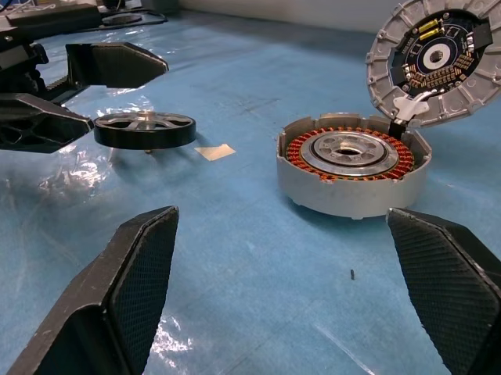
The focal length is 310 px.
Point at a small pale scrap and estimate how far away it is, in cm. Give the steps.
Position in the image: (213, 152)
Edge pixels: (201, 154), (234, 150)
Size in the image = sqrt((234 - 201)^2 + (154 - 150)^2) = 33 px
Physical size: about 2.8 cm
Depth = focal length * physical size / size in the image = 310 * 2.8 / 33 = 26.3 cm
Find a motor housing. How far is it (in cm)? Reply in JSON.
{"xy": [352, 167], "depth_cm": 17.9}
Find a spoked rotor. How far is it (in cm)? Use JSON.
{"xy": [146, 129], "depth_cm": 24.4}
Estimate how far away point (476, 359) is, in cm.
6.2
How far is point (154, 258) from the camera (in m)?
0.080
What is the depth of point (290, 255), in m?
0.164
